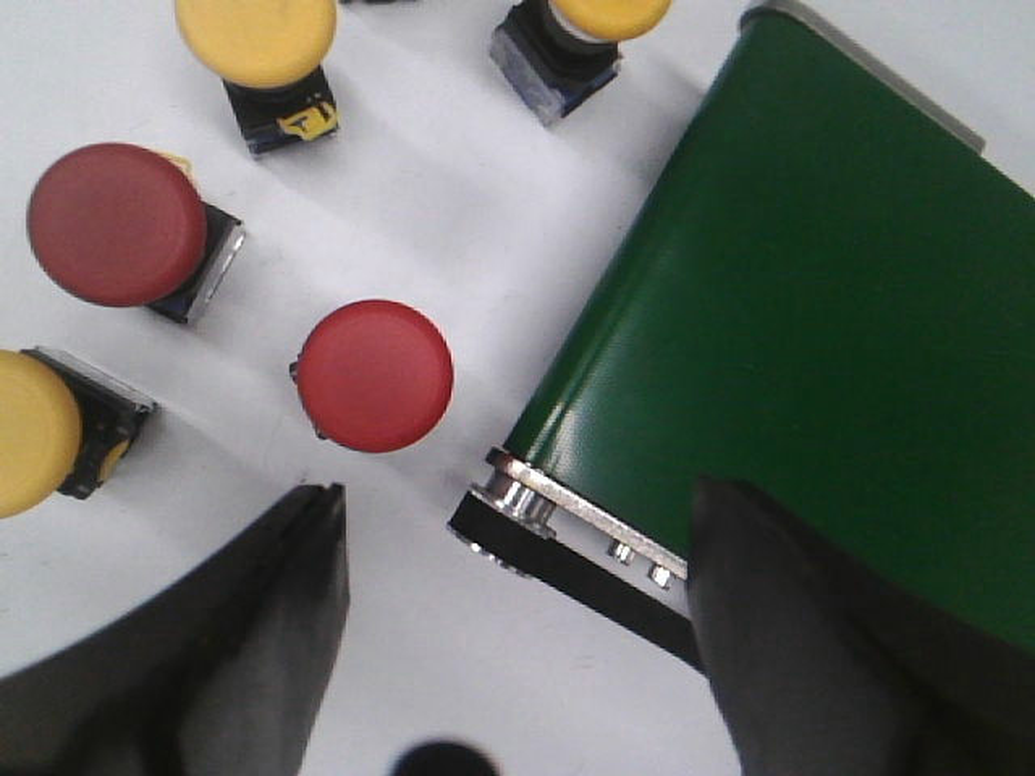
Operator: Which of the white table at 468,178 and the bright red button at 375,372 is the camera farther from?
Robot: the white table
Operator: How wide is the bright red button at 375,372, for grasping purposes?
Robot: 38 mm
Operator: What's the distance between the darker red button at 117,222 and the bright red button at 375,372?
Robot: 68 mm
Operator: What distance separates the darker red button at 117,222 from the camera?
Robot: 185 mm
